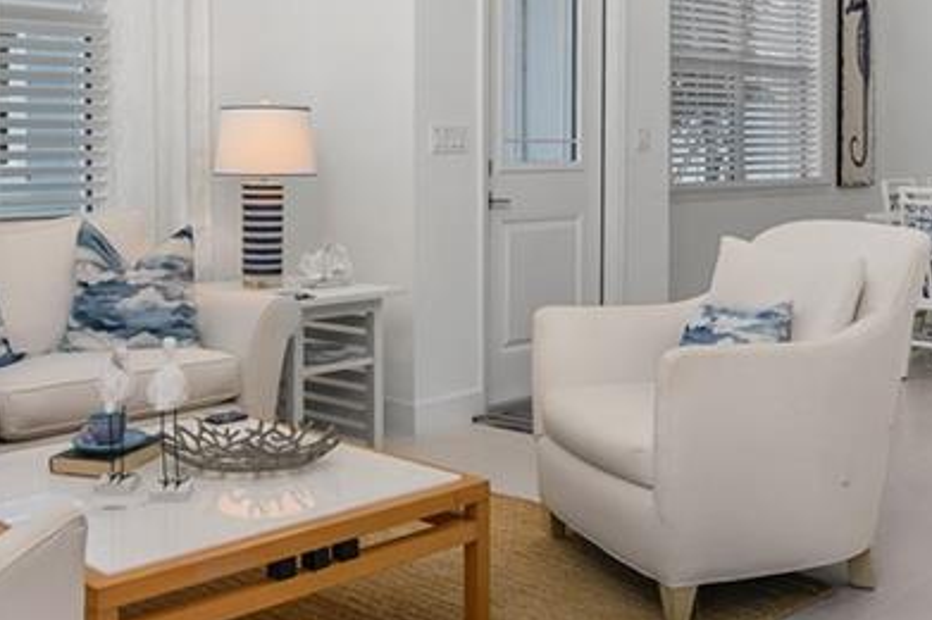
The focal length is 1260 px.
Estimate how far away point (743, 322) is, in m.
3.29
